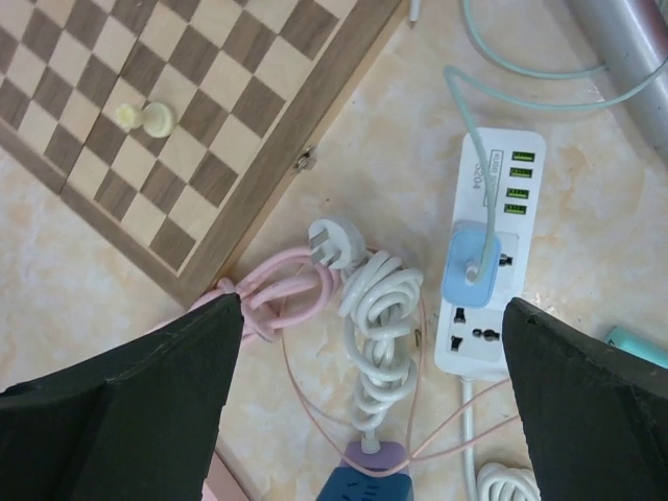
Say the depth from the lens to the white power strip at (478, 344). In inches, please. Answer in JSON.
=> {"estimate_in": 11.2}
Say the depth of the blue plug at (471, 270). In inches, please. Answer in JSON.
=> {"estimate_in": 8.7}
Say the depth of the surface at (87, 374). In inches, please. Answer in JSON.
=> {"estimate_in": 3.5}
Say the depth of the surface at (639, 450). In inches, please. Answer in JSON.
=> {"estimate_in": 2.7}
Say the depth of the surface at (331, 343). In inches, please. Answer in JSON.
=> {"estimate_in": 13.8}
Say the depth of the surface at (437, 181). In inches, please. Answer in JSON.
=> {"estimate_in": 12.0}
